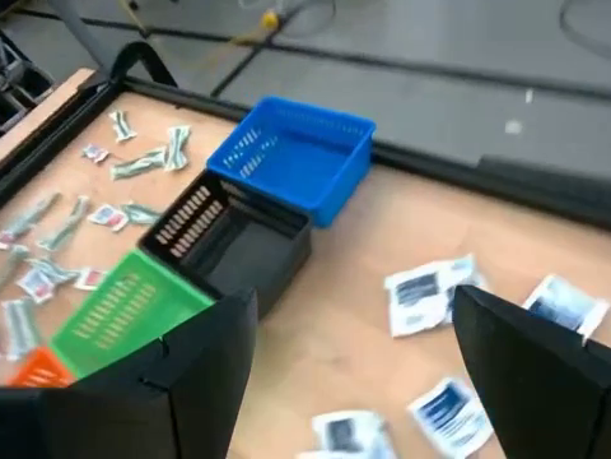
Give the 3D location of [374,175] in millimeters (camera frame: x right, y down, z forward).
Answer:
(75, -59, 446)

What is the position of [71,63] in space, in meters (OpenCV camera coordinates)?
(-1.536, -1.093, 2.724)

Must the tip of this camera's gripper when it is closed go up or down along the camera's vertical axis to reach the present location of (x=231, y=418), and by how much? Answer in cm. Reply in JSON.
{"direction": "down", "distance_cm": 2.0}

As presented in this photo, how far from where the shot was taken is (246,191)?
0.445 m

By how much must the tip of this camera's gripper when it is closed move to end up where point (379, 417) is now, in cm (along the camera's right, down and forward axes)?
(4.2, 12.0, 19.4)

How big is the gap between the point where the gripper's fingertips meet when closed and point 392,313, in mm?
250

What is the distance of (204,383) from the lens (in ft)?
0.230

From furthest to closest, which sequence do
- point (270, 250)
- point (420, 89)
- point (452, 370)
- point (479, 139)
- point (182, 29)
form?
point (182, 29) → point (420, 89) → point (479, 139) → point (270, 250) → point (452, 370)

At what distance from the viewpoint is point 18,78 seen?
2.519m

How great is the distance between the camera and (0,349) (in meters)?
0.496

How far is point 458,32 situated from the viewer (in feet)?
5.452

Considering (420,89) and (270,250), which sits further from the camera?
(420,89)

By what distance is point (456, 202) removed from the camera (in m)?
0.390

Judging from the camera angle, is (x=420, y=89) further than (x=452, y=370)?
Yes

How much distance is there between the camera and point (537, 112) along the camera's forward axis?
4.315ft

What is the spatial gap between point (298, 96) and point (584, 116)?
106.8cm

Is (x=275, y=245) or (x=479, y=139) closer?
(x=275, y=245)

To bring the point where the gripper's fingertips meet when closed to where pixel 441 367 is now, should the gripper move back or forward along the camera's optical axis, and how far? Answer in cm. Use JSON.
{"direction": "forward", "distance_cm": 20.1}

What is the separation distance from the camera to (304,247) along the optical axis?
15.45 inches

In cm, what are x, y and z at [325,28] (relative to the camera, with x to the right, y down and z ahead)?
(9.7, -97.8, 200.5)

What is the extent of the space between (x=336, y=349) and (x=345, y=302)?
0.043 m

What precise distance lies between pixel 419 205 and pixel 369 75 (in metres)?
1.450

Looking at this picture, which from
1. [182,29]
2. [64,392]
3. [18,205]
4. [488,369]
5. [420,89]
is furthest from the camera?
[182,29]

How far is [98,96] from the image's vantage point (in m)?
0.766

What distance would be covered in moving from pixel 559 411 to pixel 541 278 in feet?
0.983

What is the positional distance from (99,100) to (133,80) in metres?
0.071

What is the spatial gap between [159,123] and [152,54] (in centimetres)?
20.7
